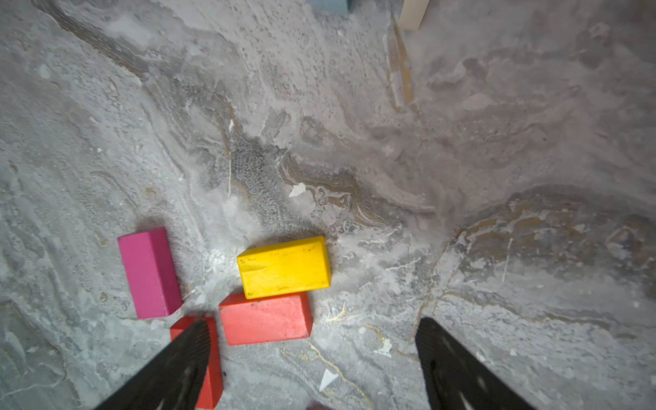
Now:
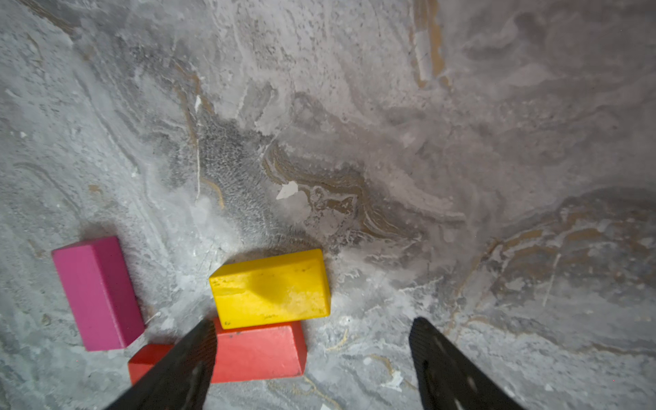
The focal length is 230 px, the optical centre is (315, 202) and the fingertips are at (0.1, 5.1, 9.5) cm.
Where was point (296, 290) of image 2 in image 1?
[304, 266]
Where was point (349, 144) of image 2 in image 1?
[344, 154]
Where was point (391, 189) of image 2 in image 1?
[377, 188]
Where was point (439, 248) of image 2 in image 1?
[416, 234]
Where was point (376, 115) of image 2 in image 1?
[364, 132]
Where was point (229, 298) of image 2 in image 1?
[252, 273]
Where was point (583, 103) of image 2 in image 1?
[518, 121]
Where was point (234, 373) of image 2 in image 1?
[253, 336]
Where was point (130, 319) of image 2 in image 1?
[172, 295]
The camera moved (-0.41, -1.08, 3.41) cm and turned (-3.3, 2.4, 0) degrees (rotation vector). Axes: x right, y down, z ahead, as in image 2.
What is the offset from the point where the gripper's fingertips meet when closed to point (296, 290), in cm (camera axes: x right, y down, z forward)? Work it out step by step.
In image 1: (304, 266)
Lens distortion: small
Without the rotation = (304, 266) rotated by (3.3, -2.4, 0) degrees = (295, 252)
Shift in y = 252 - 290 = -38 px
Pixels from centre = 252 - 202 = 50 px
Depth = (focal length · move down - pixels from centre · move ahead) / shift = (230 · (-1.08) - 50 · 3.41) / (-38) = (-248.4 - 170.5) / (-38) = -418.9 / (-38) = 11.0 cm
Right of the camera ≈ -0.9 cm
Down from the camera ≈ 3.9 cm
From the fingertips = (right, down, depth) - fingertips = (-0.9, 3.9, 11.0) - (0.1, 5.1, 9.5) = (-1.0, -1.2, 1.5) cm
Between the fingers? no
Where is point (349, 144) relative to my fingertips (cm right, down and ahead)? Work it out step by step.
In image 1: (344, 154)
Lens distortion: small
Without the rotation = (344, 154) rotated by (3.3, -2.4, 0) degrees = (335, 140)
Shift in x = 335 - 349 = -14 px
Pixels from centre = 335 - 315 = 20 px
Depth = (focal length · move right - pixels from centre · move ahead) / shift = (230 · (-0.41) - 20 · 3.41) / (-14) = (-94.3 - 68.2) / (-14) = -162.5 / (-14) = 11.6 cm
Right of the camera = (x - centre x) · depth / focal length = (349 - 315) · 11.6 / 230 = 1.7 cm
Down from the camera = (y - centre y) · depth / focal length = (144 - 202) · 11.6 / 230 = -2.9 cm
From the fingertips = (right, down, depth) - fingertips = (1.7, -2.9, 11.6) - (0.1, 5.1, 9.5) = (1.6, -8.0, 2.1) cm
Between the fingers? no
